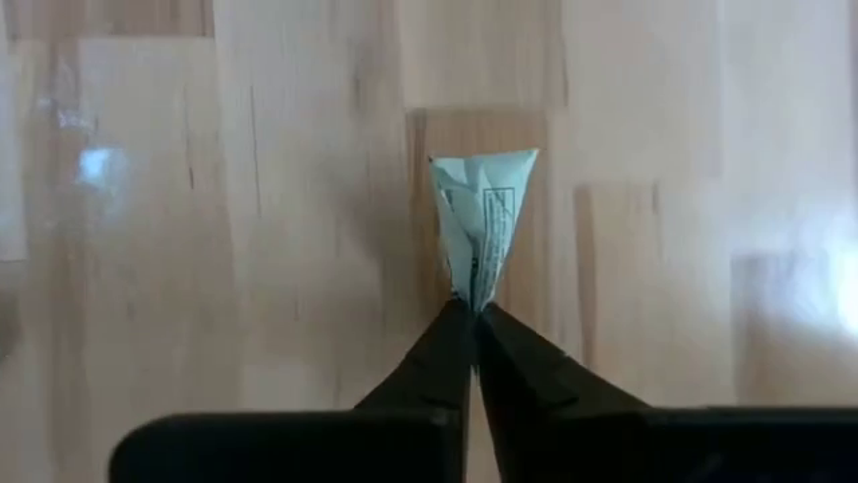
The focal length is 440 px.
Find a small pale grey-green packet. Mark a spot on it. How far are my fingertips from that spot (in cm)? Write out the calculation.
Where the fingertips would meet: pixel (478, 316), depth ≈ 10.9 cm
Small pale grey-green packet: pixel (479, 220), depth ≈ 9.9 cm
Forward = object depth - fingertip depth = 9.9 - 10.9 = -1.0 cm
Right of the fingertips ≈ -0.1 cm
Down from the fingertips ≈ -2.4 cm
Distance = √(forward² + right² + down²) = √((-1.0)² + (-0.1)² + (-2.4)²) = 2.6 cm
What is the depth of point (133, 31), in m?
0.10
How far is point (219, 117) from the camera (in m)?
0.10
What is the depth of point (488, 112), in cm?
11.2
